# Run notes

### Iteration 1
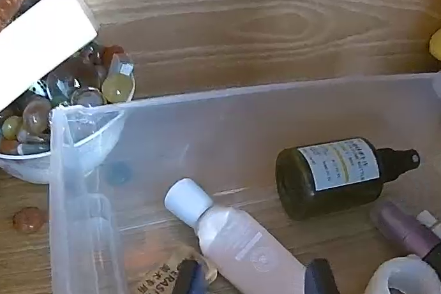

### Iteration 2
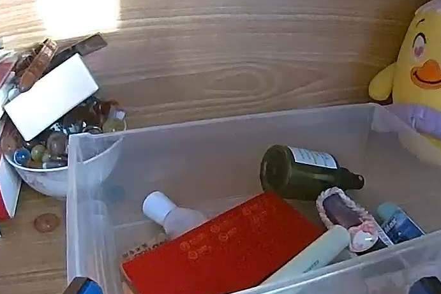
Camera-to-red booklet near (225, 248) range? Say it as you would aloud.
nine inches
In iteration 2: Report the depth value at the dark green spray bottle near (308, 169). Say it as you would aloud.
eleven inches

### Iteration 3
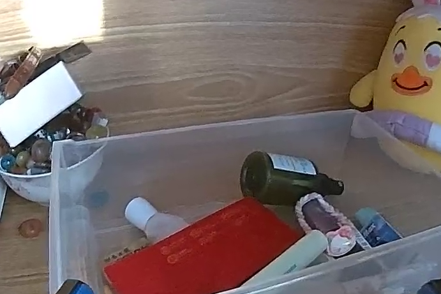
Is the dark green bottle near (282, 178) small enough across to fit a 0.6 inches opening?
no
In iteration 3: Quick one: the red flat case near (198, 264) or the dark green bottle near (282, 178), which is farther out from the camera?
the dark green bottle
